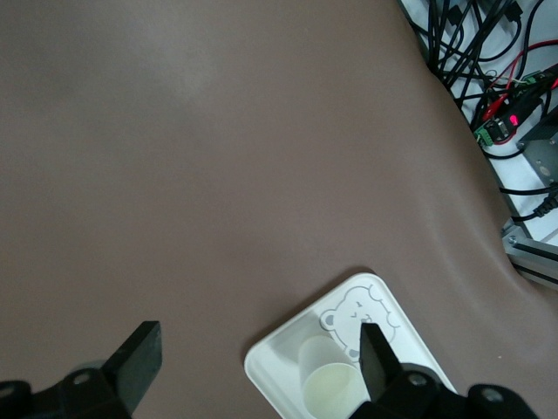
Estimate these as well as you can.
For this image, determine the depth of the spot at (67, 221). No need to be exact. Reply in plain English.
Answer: The estimated depth of the spot at (67, 221) from the camera is 0.40 metres.
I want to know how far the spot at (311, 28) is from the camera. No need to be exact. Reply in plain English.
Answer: Relative to the camera, the spot at (311, 28) sits at a depth of 0.41 metres.
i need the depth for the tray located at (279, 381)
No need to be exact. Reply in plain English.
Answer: By my estimate, the tray located at (279, 381) is 0.46 metres from the camera.
